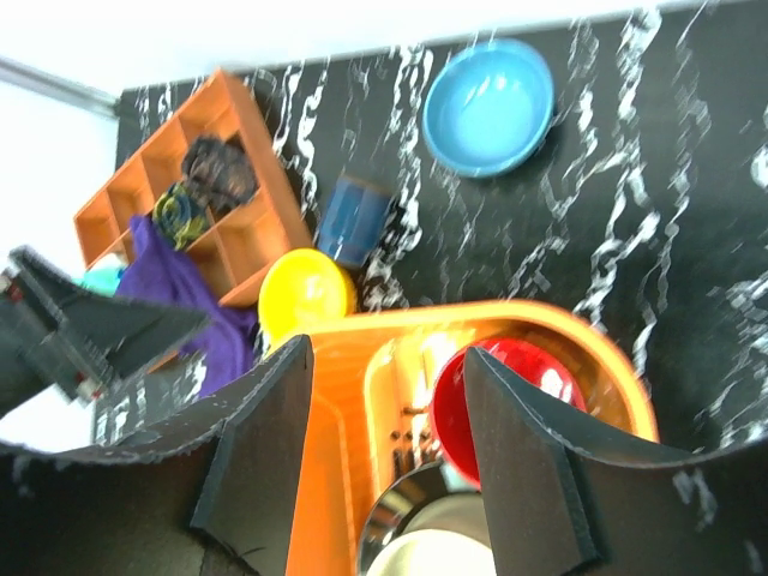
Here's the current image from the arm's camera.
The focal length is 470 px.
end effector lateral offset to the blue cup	31 mm left
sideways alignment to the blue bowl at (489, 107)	98 mm right
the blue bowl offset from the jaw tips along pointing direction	340 mm
